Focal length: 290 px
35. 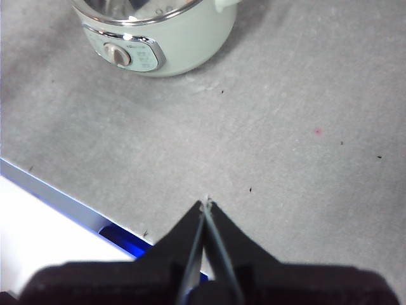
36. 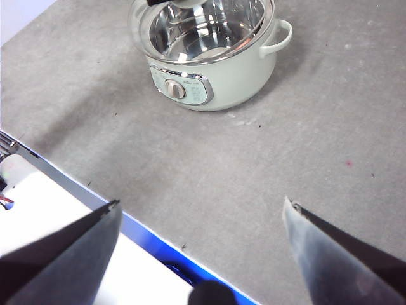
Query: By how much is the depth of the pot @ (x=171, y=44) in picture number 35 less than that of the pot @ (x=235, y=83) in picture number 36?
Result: 89 mm
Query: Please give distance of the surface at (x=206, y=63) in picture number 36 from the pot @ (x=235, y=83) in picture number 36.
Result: 67 mm
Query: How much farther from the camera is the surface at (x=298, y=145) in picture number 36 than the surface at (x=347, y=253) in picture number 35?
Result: 116 mm
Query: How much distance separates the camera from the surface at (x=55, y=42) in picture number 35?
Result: 526 mm
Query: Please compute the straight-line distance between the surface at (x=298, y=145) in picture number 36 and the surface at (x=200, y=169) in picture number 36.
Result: 172 mm
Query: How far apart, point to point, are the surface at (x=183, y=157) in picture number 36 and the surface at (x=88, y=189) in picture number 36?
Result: 178 mm
